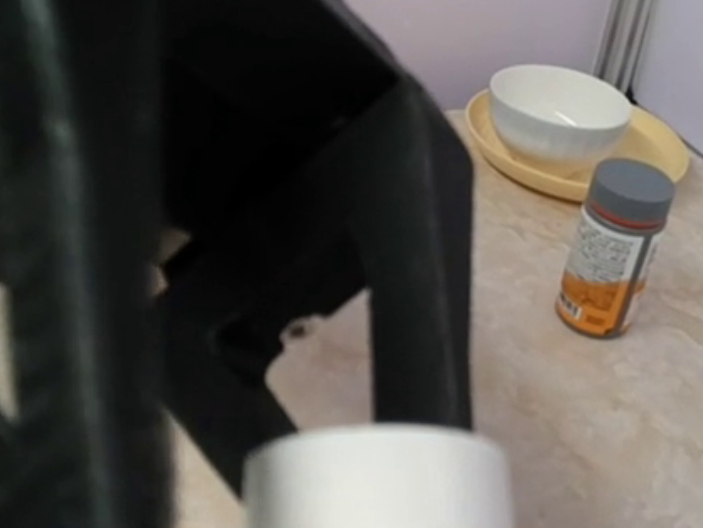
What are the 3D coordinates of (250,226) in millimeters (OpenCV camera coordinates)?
(-17, -6, 140)

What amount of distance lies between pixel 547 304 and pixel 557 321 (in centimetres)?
1.8

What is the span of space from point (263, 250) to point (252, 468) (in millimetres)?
56

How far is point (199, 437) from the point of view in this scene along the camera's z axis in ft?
0.437

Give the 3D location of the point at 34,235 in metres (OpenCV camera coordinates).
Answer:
(-0.024, -0.002, 0.063)

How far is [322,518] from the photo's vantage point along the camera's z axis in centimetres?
7.5

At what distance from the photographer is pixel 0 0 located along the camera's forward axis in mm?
66

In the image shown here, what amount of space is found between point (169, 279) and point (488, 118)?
625 millimetres

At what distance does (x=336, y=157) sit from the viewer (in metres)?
0.134

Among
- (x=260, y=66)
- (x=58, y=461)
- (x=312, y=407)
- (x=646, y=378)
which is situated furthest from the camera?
(x=646, y=378)

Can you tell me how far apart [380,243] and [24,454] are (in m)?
0.070

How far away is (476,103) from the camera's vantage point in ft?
2.496

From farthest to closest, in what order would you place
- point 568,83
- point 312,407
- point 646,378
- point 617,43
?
1. point 617,43
2. point 568,83
3. point 646,378
4. point 312,407

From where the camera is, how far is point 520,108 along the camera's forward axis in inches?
28.79

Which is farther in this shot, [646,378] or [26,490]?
[646,378]

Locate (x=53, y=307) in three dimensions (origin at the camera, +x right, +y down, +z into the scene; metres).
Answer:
(-0.022, 0.003, 0.061)

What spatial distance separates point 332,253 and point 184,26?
43 mm

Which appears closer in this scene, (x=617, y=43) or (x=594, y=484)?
(x=594, y=484)

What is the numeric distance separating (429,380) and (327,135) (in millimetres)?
46

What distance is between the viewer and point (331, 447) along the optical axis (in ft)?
0.260

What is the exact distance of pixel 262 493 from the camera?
3.22 inches

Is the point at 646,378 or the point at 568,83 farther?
the point at 568,83

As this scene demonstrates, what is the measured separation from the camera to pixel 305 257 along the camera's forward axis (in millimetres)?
132
